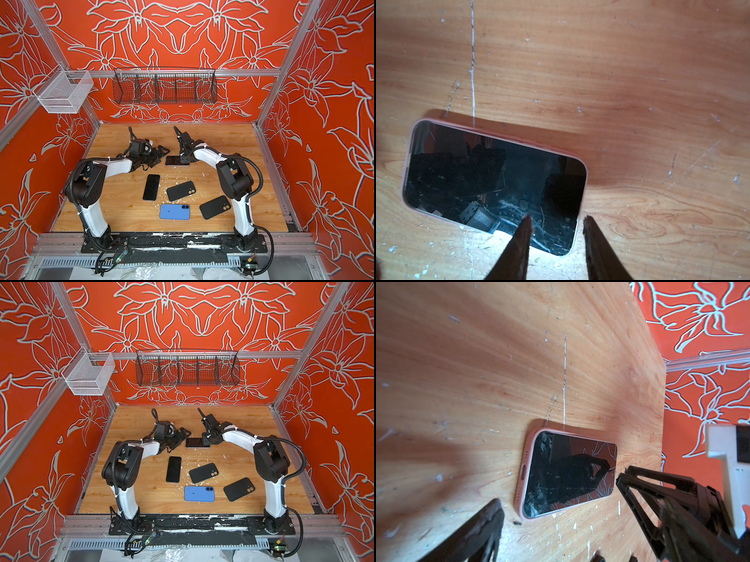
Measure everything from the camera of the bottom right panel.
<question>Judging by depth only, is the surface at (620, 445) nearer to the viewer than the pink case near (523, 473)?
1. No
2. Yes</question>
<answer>1. No</answer>
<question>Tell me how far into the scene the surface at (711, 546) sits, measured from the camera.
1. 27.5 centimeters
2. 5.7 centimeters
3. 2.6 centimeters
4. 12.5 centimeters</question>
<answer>2. 5.7 centimeters</answer>
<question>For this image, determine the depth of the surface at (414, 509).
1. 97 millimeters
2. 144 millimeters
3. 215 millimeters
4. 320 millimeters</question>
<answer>1. 97 millimeters</answer>
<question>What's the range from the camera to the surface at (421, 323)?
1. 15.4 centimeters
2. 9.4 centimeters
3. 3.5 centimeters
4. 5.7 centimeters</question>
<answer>2. 9.4 centimeters</answer>
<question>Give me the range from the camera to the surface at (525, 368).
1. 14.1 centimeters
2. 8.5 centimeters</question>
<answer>1. 14.1 centimeters</answer>
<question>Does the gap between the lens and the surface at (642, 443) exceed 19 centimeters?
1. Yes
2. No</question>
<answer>1. Yes</answer>
